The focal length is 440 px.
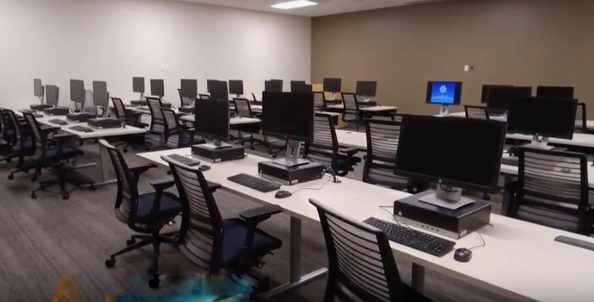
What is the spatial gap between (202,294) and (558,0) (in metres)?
8.66

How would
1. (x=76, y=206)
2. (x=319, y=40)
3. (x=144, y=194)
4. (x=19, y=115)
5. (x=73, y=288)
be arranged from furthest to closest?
(x=319, y=40)
(x=19, y=115)
(x=76, y=206)
(x=144, y=194)
(x=73, y=288)

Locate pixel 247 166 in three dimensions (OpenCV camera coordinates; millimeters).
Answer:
(-383, 123, 3350)

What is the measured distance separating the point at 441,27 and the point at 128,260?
29.4 ft

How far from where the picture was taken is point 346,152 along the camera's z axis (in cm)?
428

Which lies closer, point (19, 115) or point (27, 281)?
point (27, 281)

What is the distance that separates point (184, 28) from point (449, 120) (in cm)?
904

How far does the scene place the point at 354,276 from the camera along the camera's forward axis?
1.74m

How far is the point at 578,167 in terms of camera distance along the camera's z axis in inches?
109

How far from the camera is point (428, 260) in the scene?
5.54ft

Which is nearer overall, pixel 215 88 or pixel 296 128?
pixel 296 128

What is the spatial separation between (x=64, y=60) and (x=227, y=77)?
3.80 meters

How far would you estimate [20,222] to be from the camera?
13.4ft

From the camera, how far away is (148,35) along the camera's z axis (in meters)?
9.45

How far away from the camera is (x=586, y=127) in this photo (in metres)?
5.76

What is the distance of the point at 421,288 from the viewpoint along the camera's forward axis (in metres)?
2.46

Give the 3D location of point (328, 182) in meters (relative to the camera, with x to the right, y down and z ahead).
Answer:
(0.21, 0.21, 2.91)

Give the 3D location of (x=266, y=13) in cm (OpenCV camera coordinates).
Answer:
(-82, -367, 1158)

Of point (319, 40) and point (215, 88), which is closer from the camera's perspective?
point (215, 88)

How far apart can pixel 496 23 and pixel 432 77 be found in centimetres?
181

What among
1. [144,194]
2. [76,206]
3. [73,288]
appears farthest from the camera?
[76,206]

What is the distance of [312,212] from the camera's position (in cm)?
229

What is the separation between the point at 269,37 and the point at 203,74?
7.50 ft
